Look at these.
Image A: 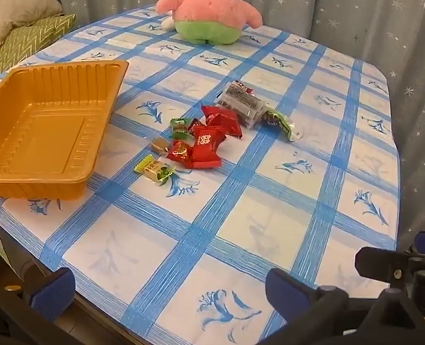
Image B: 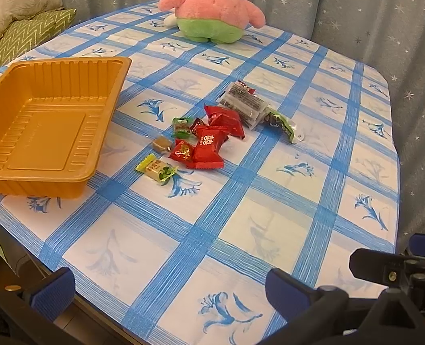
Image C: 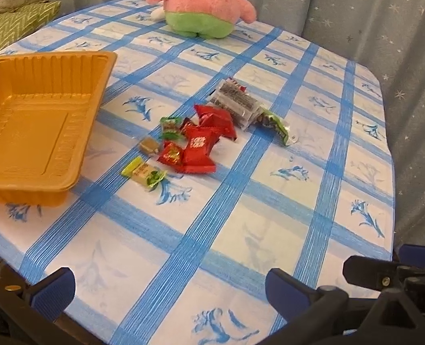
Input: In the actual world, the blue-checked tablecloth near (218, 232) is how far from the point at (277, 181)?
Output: 11.3 cm.
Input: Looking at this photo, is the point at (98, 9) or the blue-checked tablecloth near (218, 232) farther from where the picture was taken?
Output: The point at (98, 9).
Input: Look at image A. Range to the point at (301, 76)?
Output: 61.2 cm.
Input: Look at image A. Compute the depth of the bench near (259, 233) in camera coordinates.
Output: 32.0 cm.
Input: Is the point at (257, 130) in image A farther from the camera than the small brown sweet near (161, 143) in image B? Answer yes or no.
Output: Yes.
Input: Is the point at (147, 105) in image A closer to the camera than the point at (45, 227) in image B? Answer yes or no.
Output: No.
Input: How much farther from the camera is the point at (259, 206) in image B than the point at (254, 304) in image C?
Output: 9.4 cm.
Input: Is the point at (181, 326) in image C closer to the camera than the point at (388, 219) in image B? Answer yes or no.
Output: Yes.
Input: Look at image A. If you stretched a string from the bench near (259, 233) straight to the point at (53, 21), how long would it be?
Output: 124.4 cm.
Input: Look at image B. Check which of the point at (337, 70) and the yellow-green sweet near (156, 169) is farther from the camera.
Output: The point at (337, 70).
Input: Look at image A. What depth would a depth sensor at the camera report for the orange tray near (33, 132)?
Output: 39.5 cm.
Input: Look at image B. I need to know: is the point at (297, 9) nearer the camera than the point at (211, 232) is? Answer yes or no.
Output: No.
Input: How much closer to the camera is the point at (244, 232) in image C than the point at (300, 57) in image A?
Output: 39.1 cm.
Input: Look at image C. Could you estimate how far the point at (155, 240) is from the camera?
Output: 28.2 cm.
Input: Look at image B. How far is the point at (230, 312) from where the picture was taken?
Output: 25.3 cm.
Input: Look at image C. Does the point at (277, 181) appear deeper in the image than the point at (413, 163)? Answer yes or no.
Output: No.
